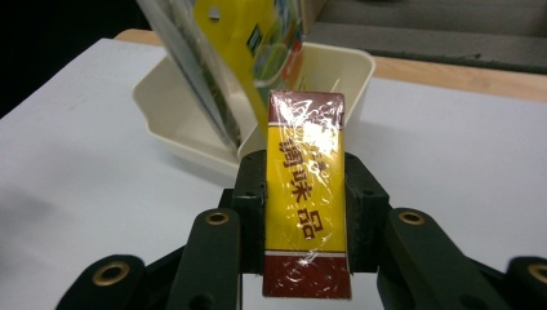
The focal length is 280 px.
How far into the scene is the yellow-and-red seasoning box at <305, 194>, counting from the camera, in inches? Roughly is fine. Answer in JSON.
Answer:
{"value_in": 3}
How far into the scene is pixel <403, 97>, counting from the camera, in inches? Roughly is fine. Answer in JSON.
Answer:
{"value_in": 14}
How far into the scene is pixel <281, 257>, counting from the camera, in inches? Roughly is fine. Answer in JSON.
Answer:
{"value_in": 3}
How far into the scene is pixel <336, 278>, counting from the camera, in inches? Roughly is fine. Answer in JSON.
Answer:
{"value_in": 3}
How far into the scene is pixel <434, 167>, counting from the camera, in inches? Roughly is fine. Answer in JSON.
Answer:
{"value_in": 11}
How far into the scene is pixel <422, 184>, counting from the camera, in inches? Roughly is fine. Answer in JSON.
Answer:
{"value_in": 11}
